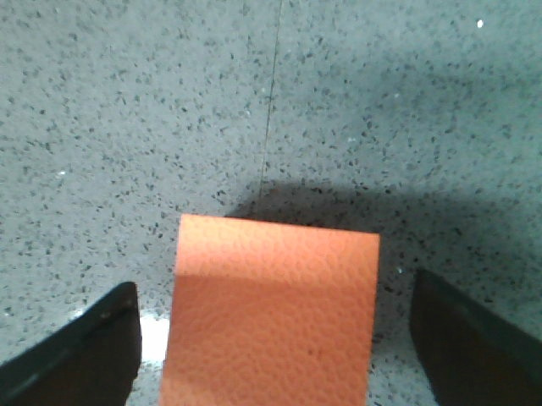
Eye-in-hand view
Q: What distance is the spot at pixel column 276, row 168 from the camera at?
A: 190 mm
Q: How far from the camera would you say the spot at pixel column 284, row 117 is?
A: 193 mm
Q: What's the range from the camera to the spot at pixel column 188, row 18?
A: 202 mm
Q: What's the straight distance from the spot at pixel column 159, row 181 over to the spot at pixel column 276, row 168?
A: 54 mm
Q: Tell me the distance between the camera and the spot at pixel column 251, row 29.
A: 199 mm
